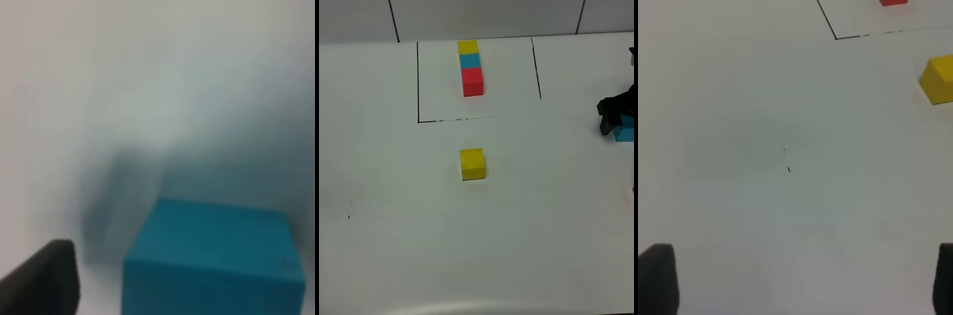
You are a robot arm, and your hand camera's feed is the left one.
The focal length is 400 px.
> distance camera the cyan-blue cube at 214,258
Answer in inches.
3.5 inches.
